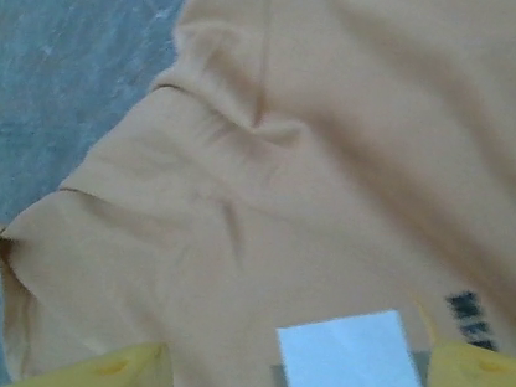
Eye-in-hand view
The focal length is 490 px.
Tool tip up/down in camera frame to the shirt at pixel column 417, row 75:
Up.
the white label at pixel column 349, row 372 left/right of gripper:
Right.
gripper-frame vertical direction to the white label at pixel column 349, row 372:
Down.
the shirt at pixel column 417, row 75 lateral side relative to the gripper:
Right.
